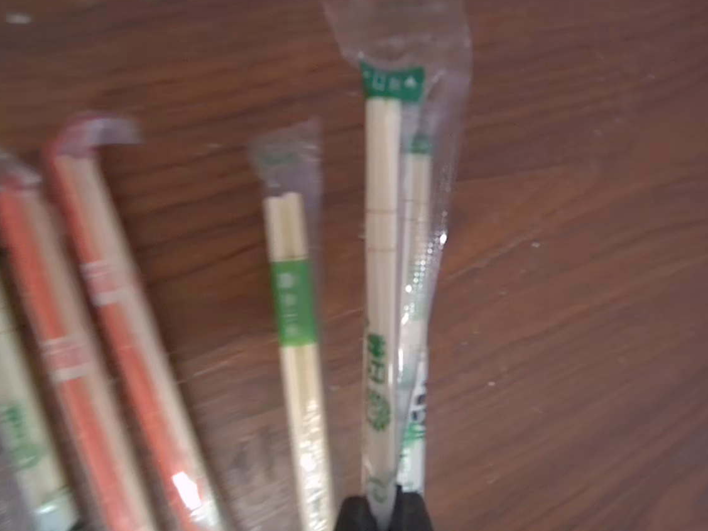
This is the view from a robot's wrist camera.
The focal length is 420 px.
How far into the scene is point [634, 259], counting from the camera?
0.192 meters

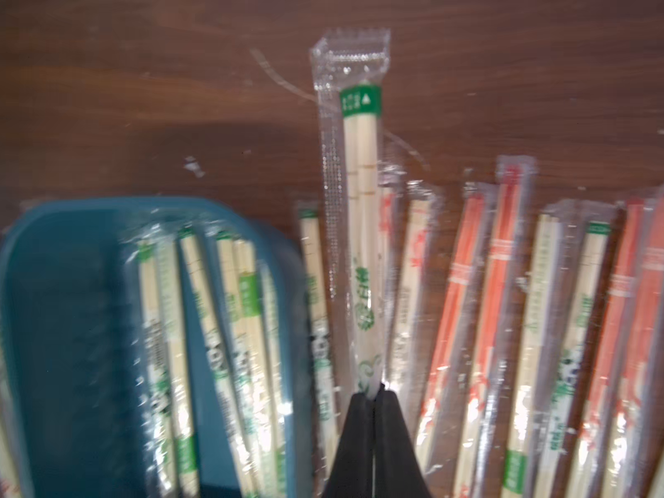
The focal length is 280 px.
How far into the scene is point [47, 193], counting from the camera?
0.250 meters

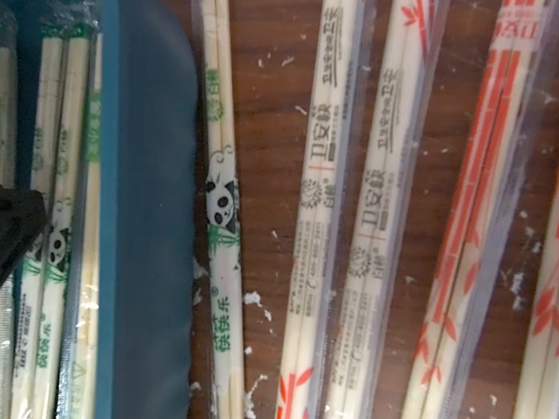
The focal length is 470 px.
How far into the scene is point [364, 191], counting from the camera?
0.171 meters

